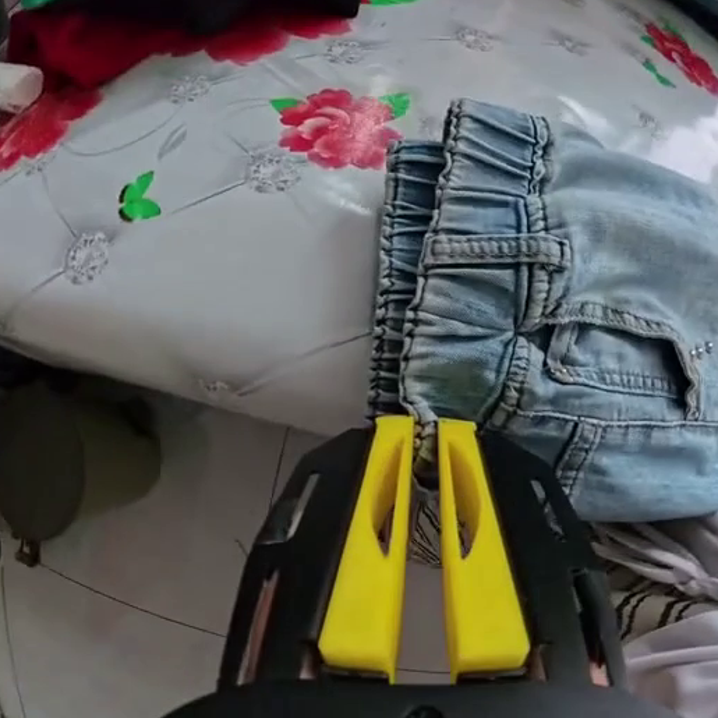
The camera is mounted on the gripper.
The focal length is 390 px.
> Identify the one closer to the camera: the surface at 248,630 or the surface at 292,294.
A) the surface at 292,294 B) the surface at 248,630
B
> Identify the one closer to the camera: the surface at 105,275 or the surface at 209,669.
A) the surface at 209,669 B) the surface at 105,275
B
> Identify the one closer to the camera: the surface at 311,609 or the surface at 211,95.
A) the surface at 311,609 B) the surface at 211,95
A
> Between the surface at 292,294 and the surface at 311,609, what's the distance?
A) 64 centimeters B) 17 centimeters C) 33 centimeters D) 9 centimeters
B
> Give me the range from the camera to the surface at 268,186.
A) 22 centimeters B) 38 centimeters
A
> Could you tell me how far apart the surface at 268,186 and the surface at 248,630 really are?
A) 8 centimeters B) 13 centimeters C) 22 centimeters
C
> What's the as-the-crow-flies distance from the surface at 211,95 to the surface at 105,275?
A) 15 centimeters B) 38 centimeters C) 62 centimeters D) 24 centimeters
A
